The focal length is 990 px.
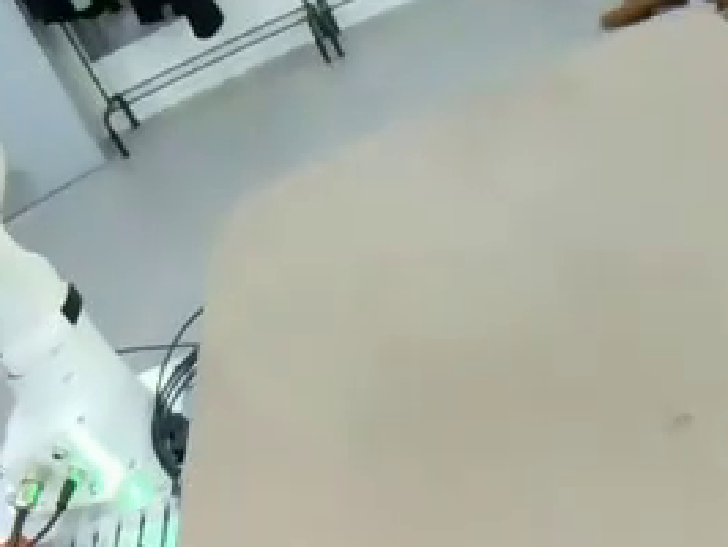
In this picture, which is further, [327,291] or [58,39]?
[58,39]

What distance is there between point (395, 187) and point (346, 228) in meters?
0.069

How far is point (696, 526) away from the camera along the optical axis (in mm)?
506

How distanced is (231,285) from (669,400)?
496mm

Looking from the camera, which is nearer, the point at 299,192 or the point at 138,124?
the point at 299,192

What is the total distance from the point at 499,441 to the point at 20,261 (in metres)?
0.521

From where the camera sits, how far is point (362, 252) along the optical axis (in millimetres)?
904

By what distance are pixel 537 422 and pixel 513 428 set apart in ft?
0.057

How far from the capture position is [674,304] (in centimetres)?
65.6

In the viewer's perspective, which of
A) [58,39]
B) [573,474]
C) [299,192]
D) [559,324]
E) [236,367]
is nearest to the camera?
[573,474]

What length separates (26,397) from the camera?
3.195 feet

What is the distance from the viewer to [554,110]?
38.18 inches

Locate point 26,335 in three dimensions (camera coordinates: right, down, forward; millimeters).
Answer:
(-334, 57, 937)

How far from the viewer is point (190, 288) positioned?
302.3cm

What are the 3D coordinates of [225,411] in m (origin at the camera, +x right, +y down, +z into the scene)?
(-0.113, 0.110, 0.791)

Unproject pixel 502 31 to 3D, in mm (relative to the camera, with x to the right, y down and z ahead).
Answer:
(504, -914, 3633)

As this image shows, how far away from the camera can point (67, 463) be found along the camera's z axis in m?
0.995

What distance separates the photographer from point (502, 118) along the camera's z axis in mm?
1006

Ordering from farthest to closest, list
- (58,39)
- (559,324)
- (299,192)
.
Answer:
(58,39) > (299,192) > (559,324)

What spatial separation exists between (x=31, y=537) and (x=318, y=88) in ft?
10.169

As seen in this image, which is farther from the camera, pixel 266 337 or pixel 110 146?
pixel 110 146

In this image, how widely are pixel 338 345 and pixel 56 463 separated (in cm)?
38.8

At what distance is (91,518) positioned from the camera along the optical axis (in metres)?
0.998
